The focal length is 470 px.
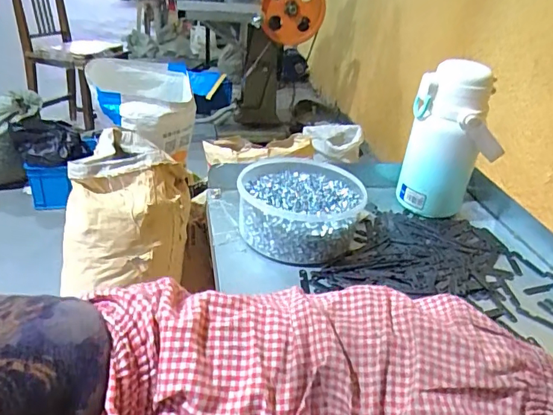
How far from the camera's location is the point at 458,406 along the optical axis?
245mm

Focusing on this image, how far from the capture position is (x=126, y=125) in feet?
4.948

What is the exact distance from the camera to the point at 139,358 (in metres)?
0.245

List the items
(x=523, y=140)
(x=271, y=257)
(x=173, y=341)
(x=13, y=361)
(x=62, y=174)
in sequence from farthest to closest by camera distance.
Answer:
(x=62, y=174), (x=523, y=140), (x=271, y=257), (x=173, y=341), (x=13, y=361)

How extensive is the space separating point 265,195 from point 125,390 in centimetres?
34.4

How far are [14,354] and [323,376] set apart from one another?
15.0 cm

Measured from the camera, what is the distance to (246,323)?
0.266 meters

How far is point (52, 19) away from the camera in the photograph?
2349mm

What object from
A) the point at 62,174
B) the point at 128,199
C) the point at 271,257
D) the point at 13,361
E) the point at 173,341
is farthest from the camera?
the point at 62,174

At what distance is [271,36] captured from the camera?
2.654 meters

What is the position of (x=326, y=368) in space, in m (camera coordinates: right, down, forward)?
(0.027, 0.086, 0.254)

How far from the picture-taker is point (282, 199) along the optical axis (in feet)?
1.805

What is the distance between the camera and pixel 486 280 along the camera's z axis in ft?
1.763

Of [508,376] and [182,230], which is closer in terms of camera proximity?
[508,376]

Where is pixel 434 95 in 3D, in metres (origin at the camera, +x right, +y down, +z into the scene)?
(0.198, -0.141, 0.595)

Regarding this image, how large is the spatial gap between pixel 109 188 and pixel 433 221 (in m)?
0.836

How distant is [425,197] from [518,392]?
1.370ft

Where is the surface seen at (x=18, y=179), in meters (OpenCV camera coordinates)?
(-1.114, -0.121, 2.043)

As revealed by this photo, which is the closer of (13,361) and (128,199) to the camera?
(13,361)

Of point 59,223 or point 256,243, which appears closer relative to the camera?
point 256,243

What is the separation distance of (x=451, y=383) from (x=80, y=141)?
213.4 cm

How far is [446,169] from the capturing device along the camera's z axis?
0.623 m

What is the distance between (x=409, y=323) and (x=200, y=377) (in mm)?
122
